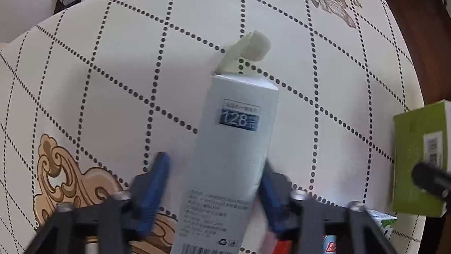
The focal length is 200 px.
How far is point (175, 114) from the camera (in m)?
0.143
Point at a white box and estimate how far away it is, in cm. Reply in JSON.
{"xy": [229, 155], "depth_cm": 9.2}
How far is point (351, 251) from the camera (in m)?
0.044
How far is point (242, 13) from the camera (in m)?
0.156
